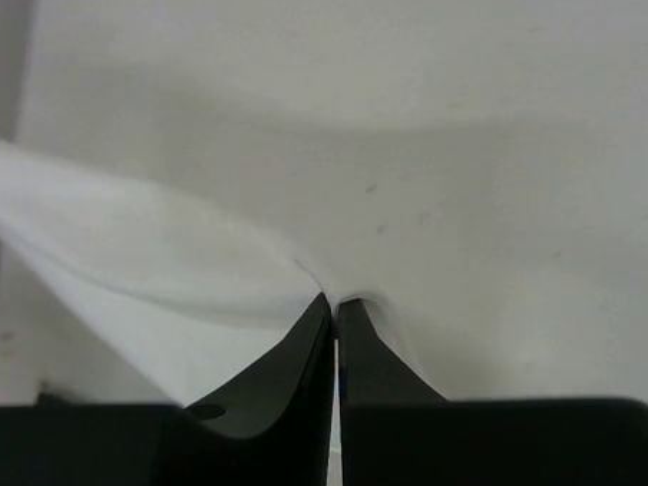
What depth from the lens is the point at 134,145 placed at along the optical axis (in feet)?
1.740

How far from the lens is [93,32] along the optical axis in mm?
595

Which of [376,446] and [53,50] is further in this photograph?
[53,50]

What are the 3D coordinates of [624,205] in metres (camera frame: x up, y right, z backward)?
(0.018, 0.145, -0.263)

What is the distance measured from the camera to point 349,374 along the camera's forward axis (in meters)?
0.090

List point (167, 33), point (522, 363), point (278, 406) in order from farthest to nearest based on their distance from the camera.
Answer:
1. point (167, 33)
2. point (522, 363)
3. point (278, 406)

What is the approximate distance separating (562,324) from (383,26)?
215mm

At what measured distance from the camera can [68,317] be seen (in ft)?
1.892

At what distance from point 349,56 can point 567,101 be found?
6.00 inches

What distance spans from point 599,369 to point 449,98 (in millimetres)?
169

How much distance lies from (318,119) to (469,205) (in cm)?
13.0

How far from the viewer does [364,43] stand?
36.8 cm

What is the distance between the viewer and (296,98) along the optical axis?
1.327ft

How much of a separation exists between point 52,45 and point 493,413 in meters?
0.735

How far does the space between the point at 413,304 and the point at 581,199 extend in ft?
0.365

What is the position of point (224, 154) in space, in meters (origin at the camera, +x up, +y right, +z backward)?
(0.070, -0.078, -0.449)

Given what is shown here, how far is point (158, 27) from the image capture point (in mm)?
520

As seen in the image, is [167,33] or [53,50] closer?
[167,33]

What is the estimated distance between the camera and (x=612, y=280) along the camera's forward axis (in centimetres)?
26.4

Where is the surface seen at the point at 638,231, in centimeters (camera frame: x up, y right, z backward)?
(0.5, 14.9, -25.8)

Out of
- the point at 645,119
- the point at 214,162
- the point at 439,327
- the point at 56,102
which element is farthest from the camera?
the point at 56,102

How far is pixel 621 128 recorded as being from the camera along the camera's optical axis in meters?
0.266

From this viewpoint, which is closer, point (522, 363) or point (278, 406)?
point (278, 406)
